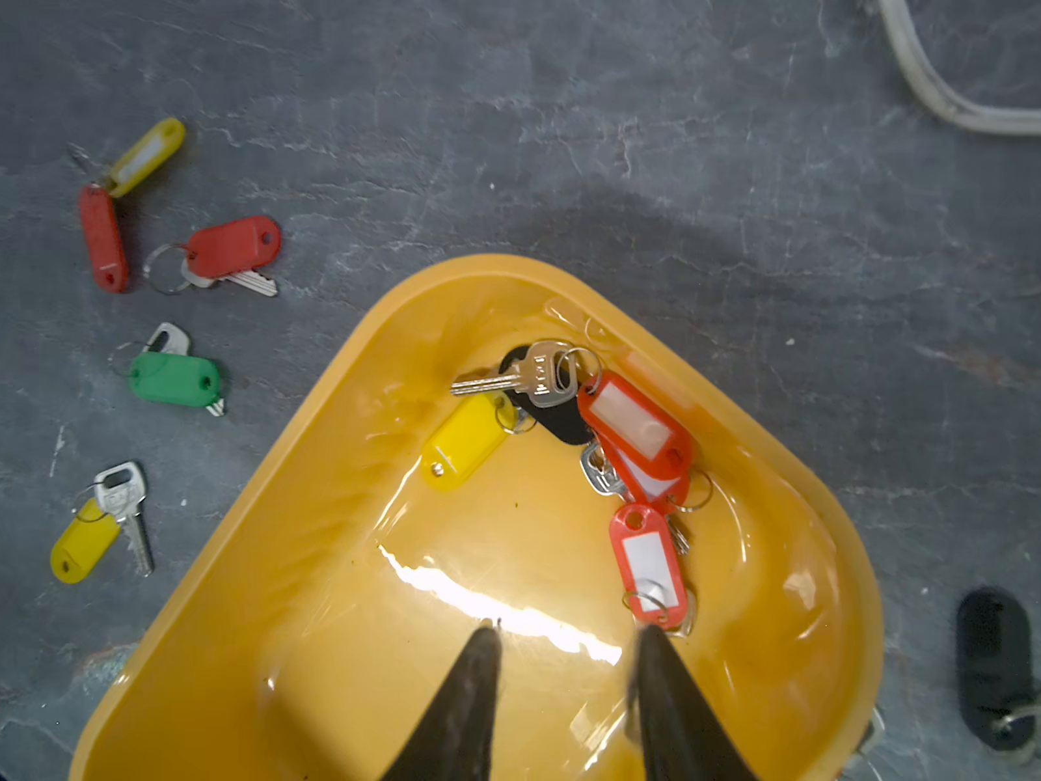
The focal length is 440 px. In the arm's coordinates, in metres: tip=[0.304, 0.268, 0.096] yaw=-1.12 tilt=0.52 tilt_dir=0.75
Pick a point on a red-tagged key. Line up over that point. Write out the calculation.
Red-tagged key: pixel (639, 524)
Where the gripper would land: (604, 530)
Gap right in the image ≈ 0.013 m
Gap up in the image ≈ 0.005 m
Image right, in the arm's axes = (cos(yaw), sin(yaw)) = (cos(-1.12), sin(-1.12)) = (0.436, -0.900)
Image up, in the arm's axes = (-sin(yaw), cos(yaw)) = (0.900, 0.436)
Move = gap right × image right + gap up × image up = 0.013 × (0.436, -0.900) + 0.005 × (0.900, 0.436) = (0.010, -0.010) m
New position = tip + move = (0.304, 0.268) + (0.010, -0.010) = (0.314, 0.258) m
Distance to move = √(0.010² + (-0.010)²) = 0.014 m
Lined up already (within 0.02 m)? 0.014 < 0.02, so yes
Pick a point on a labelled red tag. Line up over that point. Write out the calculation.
Labelled red tag: pixel (231, 248)
Where the gripper would land: (604, 530)
Gap right in the image ≈ -0.178 m
Gap up in the image ≈ 0.115 m
Image right, in the arm's axes = (cos(yaw), sin(yaw)) = (cos(-1.12), sin(-1.12)) = (0.436, -0.900)
Image up, in the arm's axes = (-sin(yaw), cos(yaw)) = (0.900, 0.436)
Move = gap right × image right + gap up × image up = -0.178 × (0.436, -0.900) + 0.115 × (0.900, 0.436) = (0.026, 0.210) m
New position = tip + move = (0.304, 0.268) + (0.026, 0.210) = (0.330, 0.478) m
Distance to move = √(0.026² + 0.210²) = 0.212 m
Lined up already (within 0.02 m)? 0.212 ≥ 0.02, so no
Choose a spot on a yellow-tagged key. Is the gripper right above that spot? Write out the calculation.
Yellow-tagged key: pixel (157, 144)
Where the gripper would land: (604, 530)
Gap right in the image ≈ -0.218 m
Gap up in the image ≈ 0.163 m
Image right, in the arm's axes = (cos(yaw), sin(yaw)) = (cos(-1.12), sin(-1.12)) = (0.436, -0.900)
Image up, in the arm's axes = (-sin(yaw), cos(yaw)) = (0.900, 0.436)
Move = gap right × image right + gap up × image up = -0.218 × (0.436, -0.900) + 0.163 × (0.900, 0.436) = (0.052, 0.267) m
New position = tip + move = (0.304, 0.268) + (0.052, 0.267) = (0.356, 0.535) m
Distance to move = √(0.052² + 0.267²) = 0.272 m
Lined up (within 0.02 m)? 0.272 ≥ 0.02, so no
